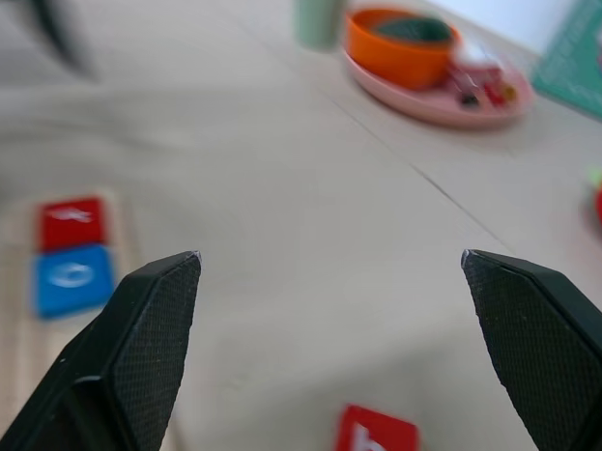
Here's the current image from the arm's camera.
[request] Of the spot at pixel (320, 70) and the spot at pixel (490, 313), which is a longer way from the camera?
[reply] The spot at pixel (320, 70)
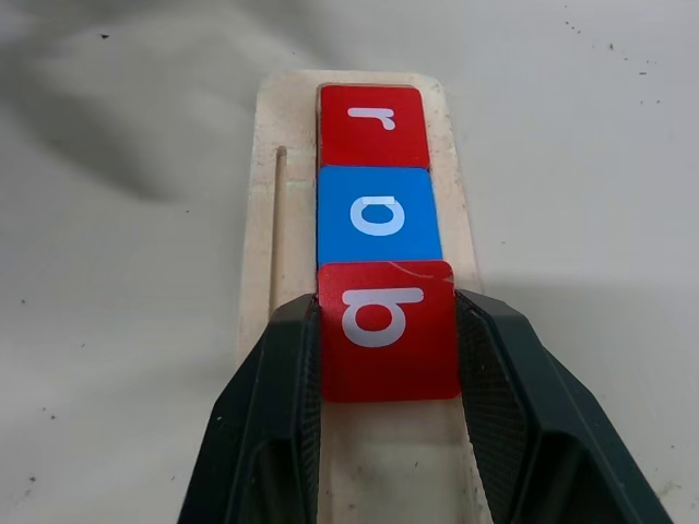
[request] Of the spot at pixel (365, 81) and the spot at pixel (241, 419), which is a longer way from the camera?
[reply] The spot at pixel (365, 81)
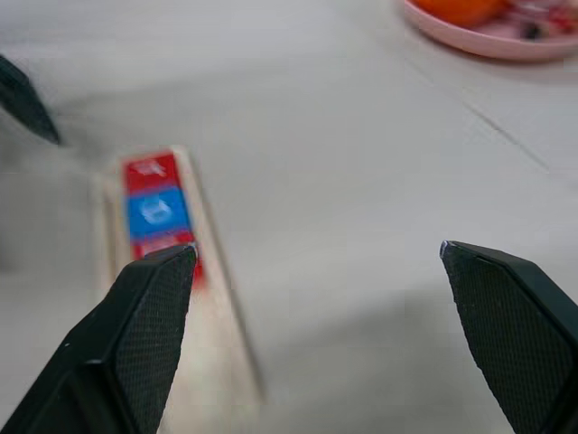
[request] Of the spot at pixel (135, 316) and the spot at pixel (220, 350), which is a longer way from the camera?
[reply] The spot at pixel (220, 350)
